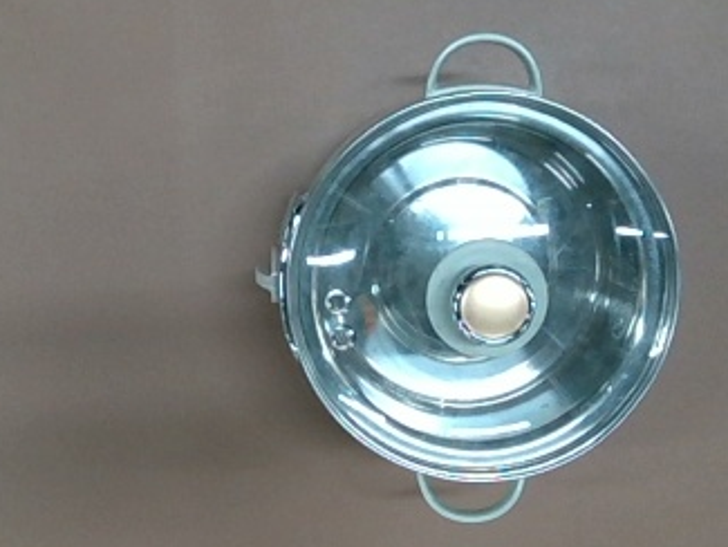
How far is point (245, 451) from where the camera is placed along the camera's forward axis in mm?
686

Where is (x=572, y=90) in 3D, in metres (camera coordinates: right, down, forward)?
(0.156, -0.137, 0.652)

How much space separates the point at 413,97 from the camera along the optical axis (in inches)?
25.71

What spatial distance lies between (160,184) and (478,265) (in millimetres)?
279

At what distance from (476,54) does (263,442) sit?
0.341 m

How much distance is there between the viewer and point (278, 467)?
688 mm

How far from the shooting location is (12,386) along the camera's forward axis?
0.678m

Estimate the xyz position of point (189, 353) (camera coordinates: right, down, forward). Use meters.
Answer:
(-0.137, 0.062, 0.676)

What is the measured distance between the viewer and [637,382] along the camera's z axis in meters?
0.549

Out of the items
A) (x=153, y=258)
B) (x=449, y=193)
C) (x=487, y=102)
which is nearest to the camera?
(x=487, y=102)

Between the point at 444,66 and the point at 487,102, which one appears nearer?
the point at 487,102

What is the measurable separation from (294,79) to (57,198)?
204 millimetres

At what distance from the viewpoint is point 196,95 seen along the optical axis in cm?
65.1

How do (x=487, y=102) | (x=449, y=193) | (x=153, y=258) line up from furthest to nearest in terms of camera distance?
(x=153, y=258), (x=449, y=193), (x=487, y=102)

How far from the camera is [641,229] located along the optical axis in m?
0.562

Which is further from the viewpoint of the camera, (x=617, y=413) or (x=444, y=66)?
(x=444, y=66)

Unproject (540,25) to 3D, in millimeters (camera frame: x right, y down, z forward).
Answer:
(131, -184, 646)

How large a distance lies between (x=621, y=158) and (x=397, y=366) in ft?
0.661

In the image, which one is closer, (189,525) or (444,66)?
(444,66)

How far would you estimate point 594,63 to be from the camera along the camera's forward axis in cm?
65.0

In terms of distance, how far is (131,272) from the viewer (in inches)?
26.28

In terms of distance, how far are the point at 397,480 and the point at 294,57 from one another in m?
0.338

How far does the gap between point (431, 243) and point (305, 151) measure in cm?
12.0
